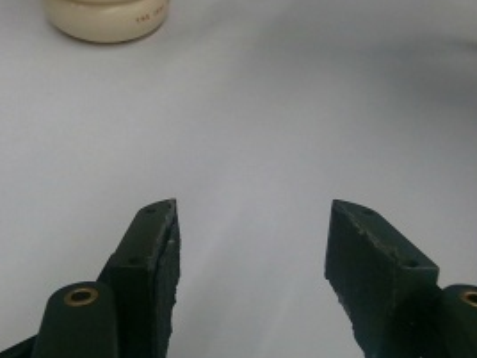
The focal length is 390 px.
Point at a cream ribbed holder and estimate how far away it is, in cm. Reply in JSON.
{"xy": [98, 16], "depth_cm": 28.4}
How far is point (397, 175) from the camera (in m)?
0.256
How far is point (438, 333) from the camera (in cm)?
6.8
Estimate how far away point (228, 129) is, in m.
0.265
